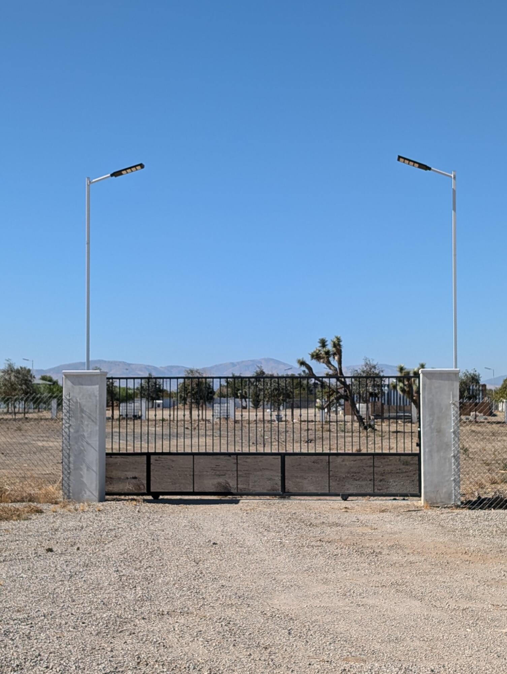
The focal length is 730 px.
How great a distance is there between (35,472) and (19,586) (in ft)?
43.3

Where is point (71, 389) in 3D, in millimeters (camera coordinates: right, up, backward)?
(-3665, -1047, -14594)

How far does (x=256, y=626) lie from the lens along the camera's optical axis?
694 cm

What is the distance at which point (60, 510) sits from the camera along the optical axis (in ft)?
45.3

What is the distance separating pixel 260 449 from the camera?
3075cm

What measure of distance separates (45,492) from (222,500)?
3672 mm

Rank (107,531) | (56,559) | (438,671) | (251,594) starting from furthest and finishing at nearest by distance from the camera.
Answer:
(107,531) → (56,559) → (251,594) → (438,671)

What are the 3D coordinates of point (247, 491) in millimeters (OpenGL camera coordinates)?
(-118, -3170, -14930)

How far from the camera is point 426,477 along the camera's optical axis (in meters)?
14.3

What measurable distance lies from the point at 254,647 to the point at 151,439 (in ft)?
86.4

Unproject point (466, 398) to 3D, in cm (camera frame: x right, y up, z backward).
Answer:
(490, -141, -1673)

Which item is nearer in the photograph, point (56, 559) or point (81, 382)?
point (56, 559)

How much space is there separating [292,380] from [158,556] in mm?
5920

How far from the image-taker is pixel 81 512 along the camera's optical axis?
13.6 m

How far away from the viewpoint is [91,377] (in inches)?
571

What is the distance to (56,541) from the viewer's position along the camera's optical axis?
11094 millimetres

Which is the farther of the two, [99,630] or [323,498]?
[323,498]

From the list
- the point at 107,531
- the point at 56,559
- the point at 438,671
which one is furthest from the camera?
the point at 107,531

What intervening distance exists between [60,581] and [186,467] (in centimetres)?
641

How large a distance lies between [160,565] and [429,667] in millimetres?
4527

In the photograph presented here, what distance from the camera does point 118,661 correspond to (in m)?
5.91

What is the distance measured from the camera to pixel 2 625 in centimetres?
677

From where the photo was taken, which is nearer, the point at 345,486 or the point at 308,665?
the point at 308,665
